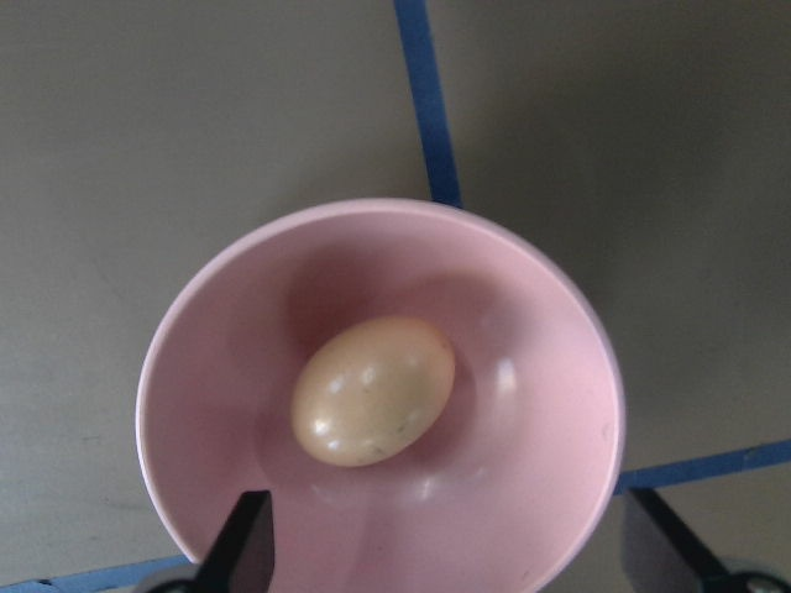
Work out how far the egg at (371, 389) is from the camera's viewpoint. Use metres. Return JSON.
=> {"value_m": 0.178}
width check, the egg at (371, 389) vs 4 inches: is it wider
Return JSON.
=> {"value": false}
